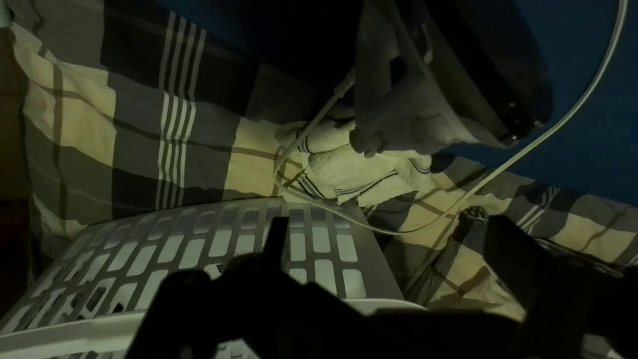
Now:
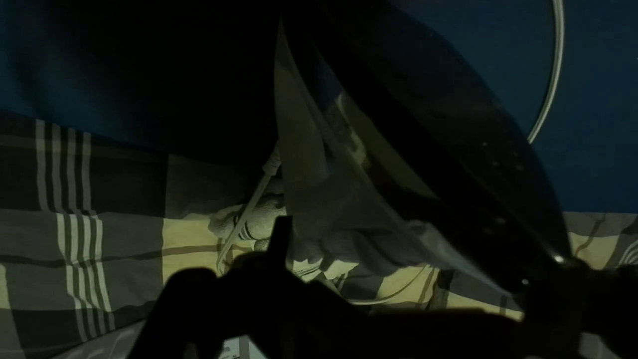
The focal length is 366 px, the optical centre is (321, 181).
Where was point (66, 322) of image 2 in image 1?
[148, 188]
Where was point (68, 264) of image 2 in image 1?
[162, 139]
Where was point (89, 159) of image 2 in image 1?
[201, 54]
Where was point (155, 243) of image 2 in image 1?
[229, 139]
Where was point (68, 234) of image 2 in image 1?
[170, 113]
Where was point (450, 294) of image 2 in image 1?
[462, 247]
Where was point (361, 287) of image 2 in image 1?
[386, 221]
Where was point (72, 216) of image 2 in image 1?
[175, 98]
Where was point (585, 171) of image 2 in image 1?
[614, 158]
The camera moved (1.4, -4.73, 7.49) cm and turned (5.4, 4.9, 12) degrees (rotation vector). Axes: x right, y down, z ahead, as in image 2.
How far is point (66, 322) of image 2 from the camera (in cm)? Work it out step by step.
In image 1: (148, 188)
Lens distortion: small
Corrected for the turn = (148, 188) rotated by (-5.4, -4.9, -12) degrees = (115, 265)
Disparity in y = 265 - 322 = -57 px
Pixels from centre = 265 - 181 = 84 px
Depth = (focal length × move down - pixels from centre × move ahead) / disparity = (366 × (-4.73) - 84 × 7.49) / (-57) = (-1731.18 - 629.16) / (-57) = -2360.34 / (-57) = 41.4 cm
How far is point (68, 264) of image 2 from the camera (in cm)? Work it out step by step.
In image 1: (162, 139)
Lens distortion: small
Corrected for the turn = (162, 139) rotated by (-5.4, -4.9, -12) degrees = (122, 211)
Disparity in x = 122 - 68 = 54 px
Pixels from centre = 122 - 321 = -199 px
Depth = (focal length × move right - pixels from centre × move ahead) / disparity = (366 × 1.4 - (-199) × 7.49) / 54 = (512.4 - (-1490.51)) / 54 = 2002.91 / 54 = 37.1 cm
